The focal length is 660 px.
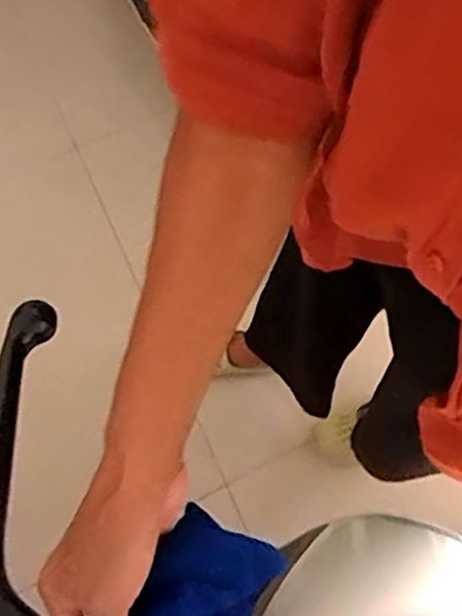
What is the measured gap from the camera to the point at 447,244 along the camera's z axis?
0.911ft

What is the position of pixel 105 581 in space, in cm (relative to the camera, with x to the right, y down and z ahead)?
(-6.0, 13.3, 34.0)

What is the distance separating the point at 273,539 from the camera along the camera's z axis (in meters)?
1.178

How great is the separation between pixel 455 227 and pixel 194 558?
242 millimetres

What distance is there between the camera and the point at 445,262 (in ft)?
0.938

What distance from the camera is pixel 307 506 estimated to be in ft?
3.928

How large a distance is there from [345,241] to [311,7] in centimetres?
18.2

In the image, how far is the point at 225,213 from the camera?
325mm

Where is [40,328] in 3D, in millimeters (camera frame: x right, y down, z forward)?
(-76, 7, 272)

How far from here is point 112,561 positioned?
1.119 ft

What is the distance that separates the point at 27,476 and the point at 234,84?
1.933m

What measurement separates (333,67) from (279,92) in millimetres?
28

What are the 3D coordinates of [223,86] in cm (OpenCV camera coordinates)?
(-0.3, -10.1, 29.5)

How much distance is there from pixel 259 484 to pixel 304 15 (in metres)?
1.038

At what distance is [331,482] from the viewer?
1.196 metres

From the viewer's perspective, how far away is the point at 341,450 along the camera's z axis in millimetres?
1198

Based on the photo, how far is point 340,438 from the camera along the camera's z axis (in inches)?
47.20
